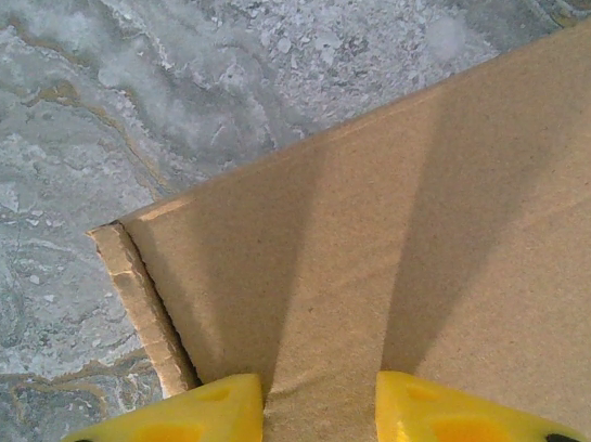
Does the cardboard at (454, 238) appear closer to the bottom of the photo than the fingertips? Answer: no
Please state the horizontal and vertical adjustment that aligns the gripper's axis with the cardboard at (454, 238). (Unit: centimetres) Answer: right by 3.0 centimetres / up by 3.1 centimetres
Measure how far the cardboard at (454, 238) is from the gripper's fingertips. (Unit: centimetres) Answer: 4.6 centimetres
